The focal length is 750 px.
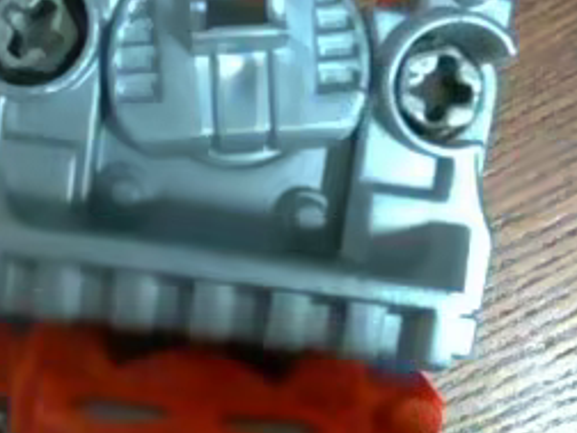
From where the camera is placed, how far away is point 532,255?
0.140m

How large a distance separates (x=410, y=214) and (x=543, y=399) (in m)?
0.080

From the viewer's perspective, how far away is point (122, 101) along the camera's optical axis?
73 millimetres

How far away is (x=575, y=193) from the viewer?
0.460 feet

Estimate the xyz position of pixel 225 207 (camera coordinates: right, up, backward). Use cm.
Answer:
(-0.7, 0.1, -7.6)

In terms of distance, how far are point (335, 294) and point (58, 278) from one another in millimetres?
27

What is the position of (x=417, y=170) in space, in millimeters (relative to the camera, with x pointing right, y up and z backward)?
(13, 5, -80)

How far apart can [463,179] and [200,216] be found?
28 mm

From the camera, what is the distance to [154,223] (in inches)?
2.94

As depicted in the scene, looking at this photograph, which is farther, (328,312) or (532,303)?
(532,303)

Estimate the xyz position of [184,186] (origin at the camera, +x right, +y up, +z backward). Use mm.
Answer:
(-11, 3, -75)

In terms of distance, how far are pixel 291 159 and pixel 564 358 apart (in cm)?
8.8

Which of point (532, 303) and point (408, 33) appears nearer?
point (408, 33)

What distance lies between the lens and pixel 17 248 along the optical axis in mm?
68

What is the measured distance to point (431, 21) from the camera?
80 millimetres

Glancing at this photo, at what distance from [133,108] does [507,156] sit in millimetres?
84

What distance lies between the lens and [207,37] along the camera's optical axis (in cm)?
7.2

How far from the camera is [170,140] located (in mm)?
73

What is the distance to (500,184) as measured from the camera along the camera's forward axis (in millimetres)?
138

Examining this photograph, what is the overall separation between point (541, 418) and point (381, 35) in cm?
9.3
